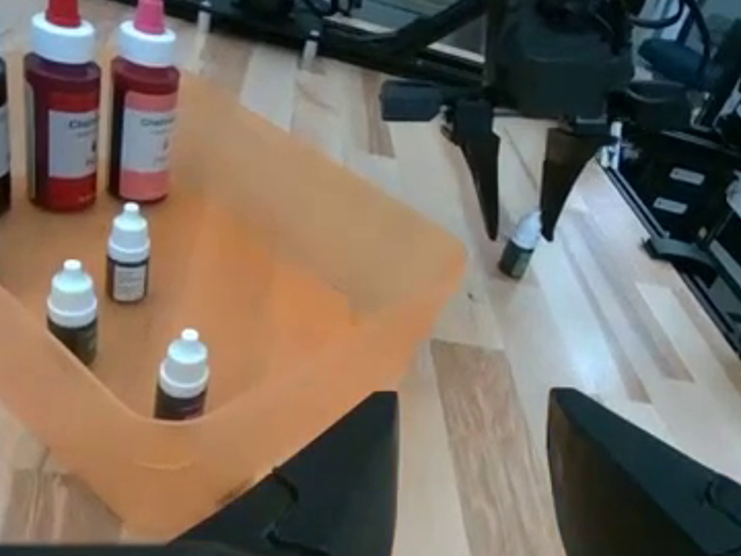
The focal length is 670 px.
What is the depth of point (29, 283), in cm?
31.9
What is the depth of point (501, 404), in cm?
35.2
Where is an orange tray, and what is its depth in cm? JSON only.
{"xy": [305, 270], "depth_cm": 39.6}
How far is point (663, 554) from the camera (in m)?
0.07
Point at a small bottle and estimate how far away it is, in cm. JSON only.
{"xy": [128, 241], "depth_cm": 30.9}
